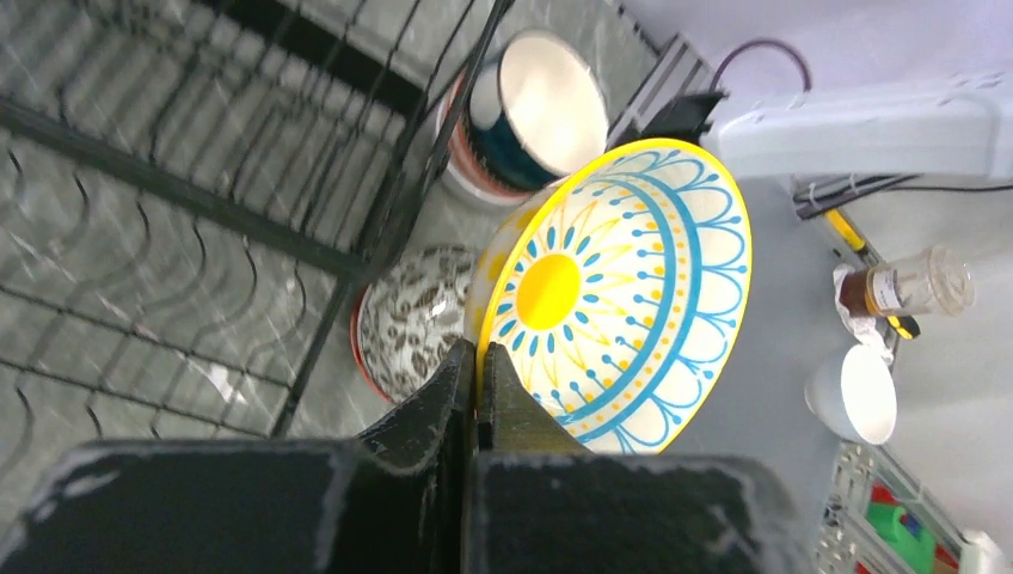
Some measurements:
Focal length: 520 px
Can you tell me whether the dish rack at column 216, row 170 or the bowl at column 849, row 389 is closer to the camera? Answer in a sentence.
It looks like the dish rack is nearer.
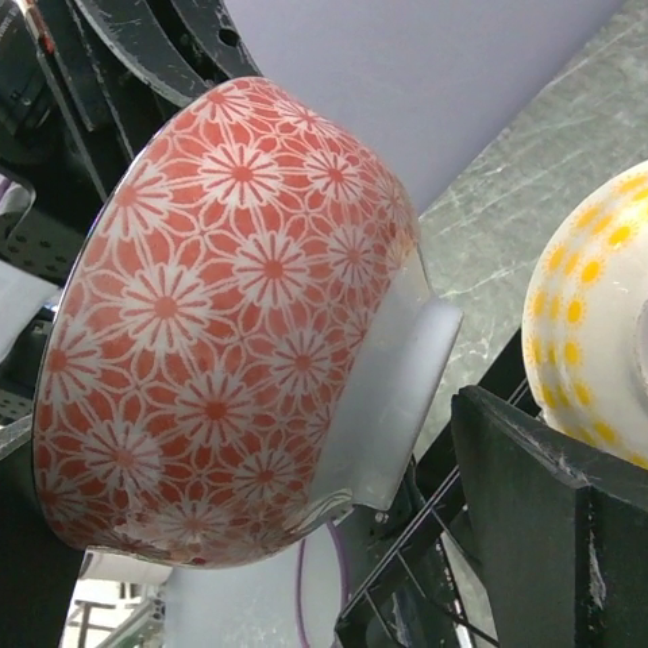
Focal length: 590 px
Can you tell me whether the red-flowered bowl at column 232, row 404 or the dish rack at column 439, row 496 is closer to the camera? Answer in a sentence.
It looks like the red-flowered bowl is nearer.
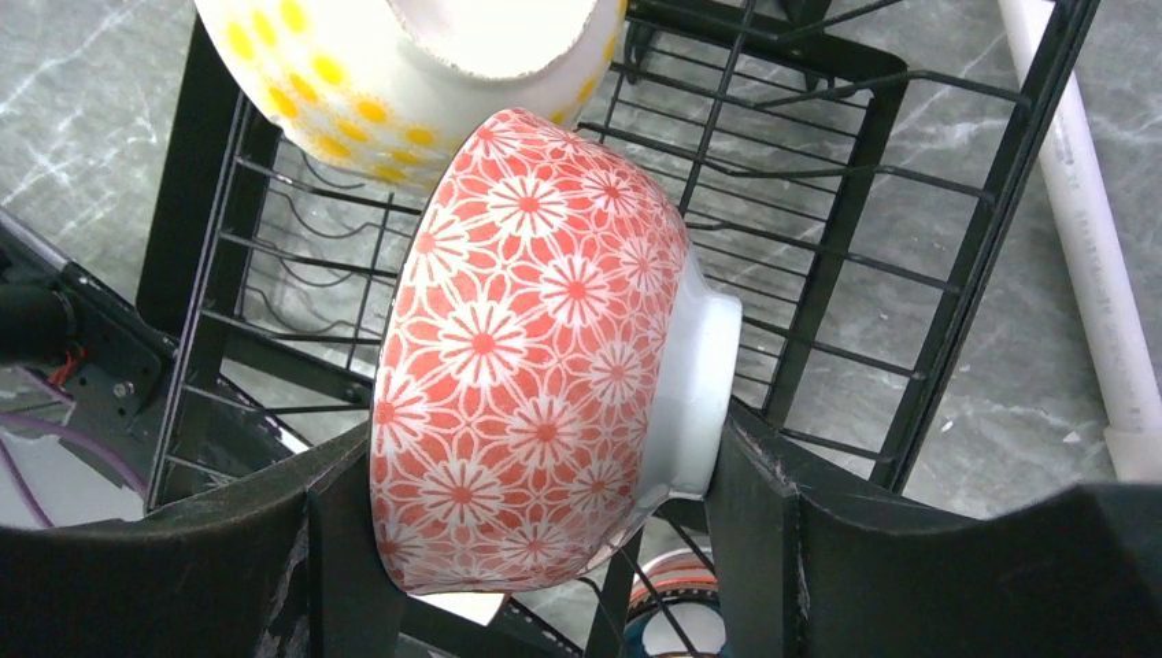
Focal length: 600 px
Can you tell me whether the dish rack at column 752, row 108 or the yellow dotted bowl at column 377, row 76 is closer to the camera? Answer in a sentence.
It looks like the yellow dotted bowl is nearer.
